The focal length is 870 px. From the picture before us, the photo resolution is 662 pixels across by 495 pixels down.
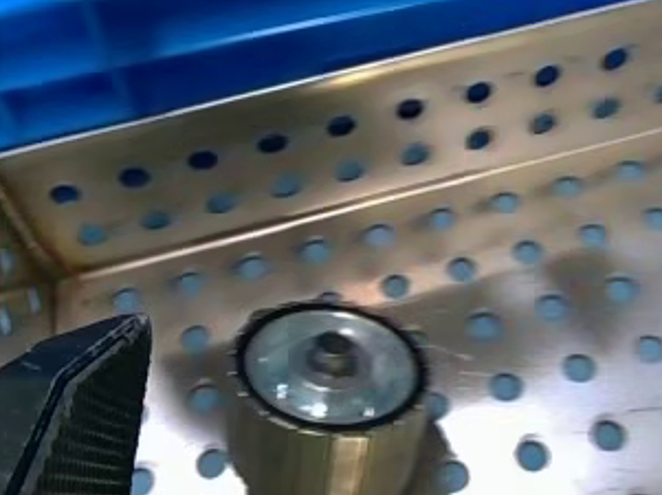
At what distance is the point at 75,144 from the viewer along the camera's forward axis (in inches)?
6.55

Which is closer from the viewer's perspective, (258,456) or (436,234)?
(258,456)

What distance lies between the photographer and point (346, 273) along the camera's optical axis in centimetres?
18.8

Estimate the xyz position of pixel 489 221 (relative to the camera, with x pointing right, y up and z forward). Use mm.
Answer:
(35, 6, 193)

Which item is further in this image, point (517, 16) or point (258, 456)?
point (517, 16)

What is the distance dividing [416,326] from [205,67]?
0.230 feet

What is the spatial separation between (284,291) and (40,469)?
0.392 feet

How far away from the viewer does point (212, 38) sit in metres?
0.177

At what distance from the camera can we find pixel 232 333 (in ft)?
0.596

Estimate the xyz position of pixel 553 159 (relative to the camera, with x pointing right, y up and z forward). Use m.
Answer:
(0.051, 0.020, 0.201)

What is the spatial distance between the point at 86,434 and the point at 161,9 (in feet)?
0.378

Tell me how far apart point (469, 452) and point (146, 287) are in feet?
0.256

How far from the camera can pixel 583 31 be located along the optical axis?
17.4 centimetres

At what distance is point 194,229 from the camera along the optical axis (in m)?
0.193

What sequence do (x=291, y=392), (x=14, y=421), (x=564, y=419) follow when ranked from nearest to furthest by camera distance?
(x=14, y=421) < (x=291, y=392) < (x=564, y=419)

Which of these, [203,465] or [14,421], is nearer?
[14,421]

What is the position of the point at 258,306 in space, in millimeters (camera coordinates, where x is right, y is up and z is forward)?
(-16, -13, 185)

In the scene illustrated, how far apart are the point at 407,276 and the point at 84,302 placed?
0.071 metres

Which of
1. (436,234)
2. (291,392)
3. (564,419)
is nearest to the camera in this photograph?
(291,392)

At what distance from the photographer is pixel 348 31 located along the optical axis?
0.594 feet

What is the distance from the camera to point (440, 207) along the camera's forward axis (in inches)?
7.72

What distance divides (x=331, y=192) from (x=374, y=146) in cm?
1.5

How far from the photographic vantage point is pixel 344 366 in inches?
5.80
